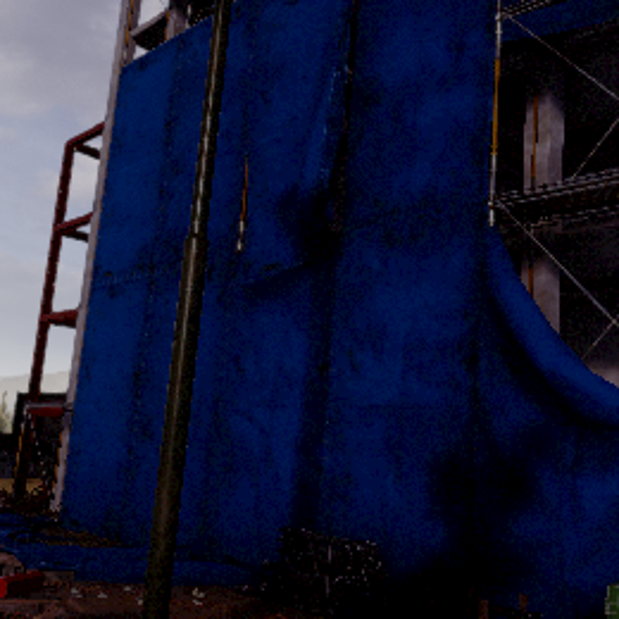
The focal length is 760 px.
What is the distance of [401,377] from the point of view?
15518 millimetres

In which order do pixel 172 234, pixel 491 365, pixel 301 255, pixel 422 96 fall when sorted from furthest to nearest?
pixel 172 234
pixel 301 255
pixel 422 96
pixel 491 365

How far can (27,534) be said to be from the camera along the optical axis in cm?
2088

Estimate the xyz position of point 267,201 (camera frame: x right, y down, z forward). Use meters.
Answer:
(-1.01, -2.72, 19.33)

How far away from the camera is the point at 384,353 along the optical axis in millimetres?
15966

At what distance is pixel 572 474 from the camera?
479 inches

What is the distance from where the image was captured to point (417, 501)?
48.0 feet

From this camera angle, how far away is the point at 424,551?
14284 mm

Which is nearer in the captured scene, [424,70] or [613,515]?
[613,515]

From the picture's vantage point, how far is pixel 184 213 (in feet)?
74.9

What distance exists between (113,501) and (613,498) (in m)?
15.5

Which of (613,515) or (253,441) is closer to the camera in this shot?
(613,515)

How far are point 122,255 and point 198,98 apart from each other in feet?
18.6

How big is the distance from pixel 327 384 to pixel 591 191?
694cm

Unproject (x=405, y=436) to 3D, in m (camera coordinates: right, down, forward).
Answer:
(1.96, 2.55, 15.13)

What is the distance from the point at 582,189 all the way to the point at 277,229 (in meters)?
7.81

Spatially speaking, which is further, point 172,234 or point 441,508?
point 172,234

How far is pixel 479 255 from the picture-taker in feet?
48.0

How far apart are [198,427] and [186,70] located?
1144 cm

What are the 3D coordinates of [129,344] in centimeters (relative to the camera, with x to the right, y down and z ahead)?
(-548, 108, 2374)

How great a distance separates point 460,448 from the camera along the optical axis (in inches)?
556

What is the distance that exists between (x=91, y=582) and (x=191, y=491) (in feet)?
14.6

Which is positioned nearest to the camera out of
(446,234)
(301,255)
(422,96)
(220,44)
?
(220,44)
